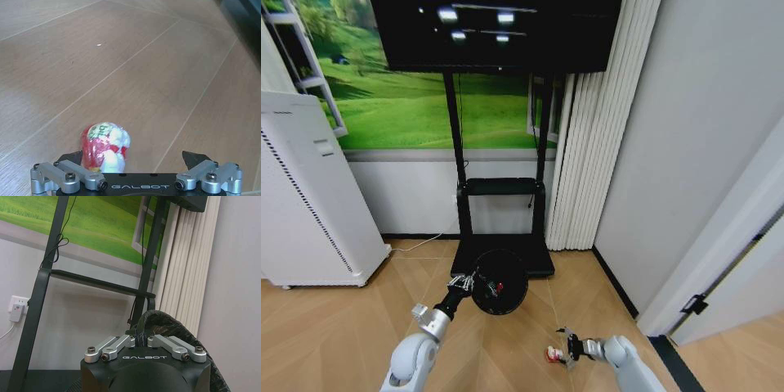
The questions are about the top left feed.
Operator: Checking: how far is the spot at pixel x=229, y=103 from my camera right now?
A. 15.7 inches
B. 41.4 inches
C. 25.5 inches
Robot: A
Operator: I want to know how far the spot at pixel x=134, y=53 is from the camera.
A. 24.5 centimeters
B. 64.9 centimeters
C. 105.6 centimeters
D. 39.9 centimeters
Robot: D
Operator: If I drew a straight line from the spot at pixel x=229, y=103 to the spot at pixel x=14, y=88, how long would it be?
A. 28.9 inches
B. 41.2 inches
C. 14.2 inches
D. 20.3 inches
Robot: C
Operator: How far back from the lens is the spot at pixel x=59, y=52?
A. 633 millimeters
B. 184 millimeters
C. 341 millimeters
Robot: C
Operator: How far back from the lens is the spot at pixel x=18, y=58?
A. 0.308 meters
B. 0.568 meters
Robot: A
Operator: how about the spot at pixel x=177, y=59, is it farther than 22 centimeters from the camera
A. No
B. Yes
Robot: B
